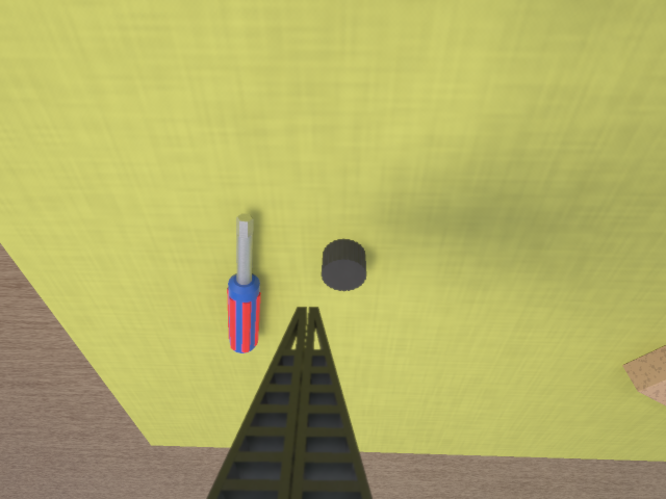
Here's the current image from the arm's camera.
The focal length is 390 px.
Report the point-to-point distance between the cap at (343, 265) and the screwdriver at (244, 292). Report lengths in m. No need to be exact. 0.06 m
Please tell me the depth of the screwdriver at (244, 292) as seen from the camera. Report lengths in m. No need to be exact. 0.22 m
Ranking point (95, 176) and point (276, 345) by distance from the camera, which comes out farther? Point (276, 345)
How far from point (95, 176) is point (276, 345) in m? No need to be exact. 0.16 m
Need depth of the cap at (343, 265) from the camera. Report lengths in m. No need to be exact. 0.21 m
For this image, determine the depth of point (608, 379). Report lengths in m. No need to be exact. 0.31 m
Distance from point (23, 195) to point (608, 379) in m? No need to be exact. 0.41 m
